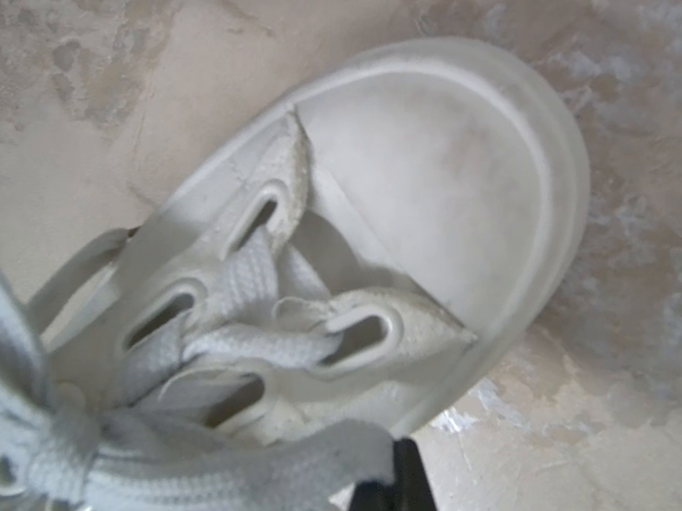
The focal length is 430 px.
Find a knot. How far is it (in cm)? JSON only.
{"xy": [61, 453], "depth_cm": 8.4}
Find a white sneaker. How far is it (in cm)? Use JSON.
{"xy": [340, 272], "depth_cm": 10.5}
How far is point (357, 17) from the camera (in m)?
0.153
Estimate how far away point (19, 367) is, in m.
0.082
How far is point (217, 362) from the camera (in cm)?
9.7
